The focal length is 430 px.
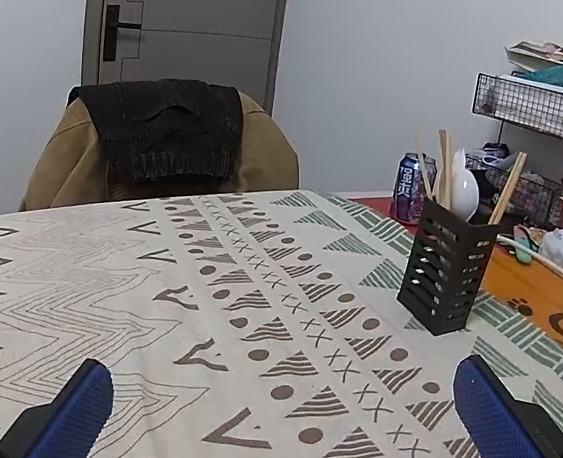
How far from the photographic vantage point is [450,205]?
41.1cm

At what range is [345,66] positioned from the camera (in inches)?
59.52

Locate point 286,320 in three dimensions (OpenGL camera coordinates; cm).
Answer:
(0.4, -8.6, -40.1)

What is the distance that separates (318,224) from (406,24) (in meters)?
0.940

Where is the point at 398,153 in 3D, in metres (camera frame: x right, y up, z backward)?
(0.376, 0.246, -1.336)

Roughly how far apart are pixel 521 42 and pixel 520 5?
0.143 meters

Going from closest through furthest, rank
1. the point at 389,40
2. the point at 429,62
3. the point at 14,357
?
1. the point at 14,357
2. the point at 429,62
3. the point at 389,40

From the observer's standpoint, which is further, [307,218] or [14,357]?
[307,218]

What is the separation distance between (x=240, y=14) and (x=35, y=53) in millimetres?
901

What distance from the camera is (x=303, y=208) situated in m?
0.683

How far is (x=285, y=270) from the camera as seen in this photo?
1.619ft

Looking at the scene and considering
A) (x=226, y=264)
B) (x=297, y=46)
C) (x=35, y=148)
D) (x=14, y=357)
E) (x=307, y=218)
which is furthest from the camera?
(x=297, y=46)

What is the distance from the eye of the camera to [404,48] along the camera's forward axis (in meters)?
1.239

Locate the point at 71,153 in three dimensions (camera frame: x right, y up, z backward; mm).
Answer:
(-348, 128, -645)

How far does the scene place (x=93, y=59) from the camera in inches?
60.18

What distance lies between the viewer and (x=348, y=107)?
1.527 metres

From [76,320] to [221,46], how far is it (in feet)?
5.532

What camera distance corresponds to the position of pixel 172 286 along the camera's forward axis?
16.74 inches

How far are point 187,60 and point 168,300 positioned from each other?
158.0 centimetres

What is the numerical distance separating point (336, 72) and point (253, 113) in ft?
2.798

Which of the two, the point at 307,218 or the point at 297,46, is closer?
the point at 307,218

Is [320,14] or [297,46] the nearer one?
[320,14]

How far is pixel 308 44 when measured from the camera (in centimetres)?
169.7
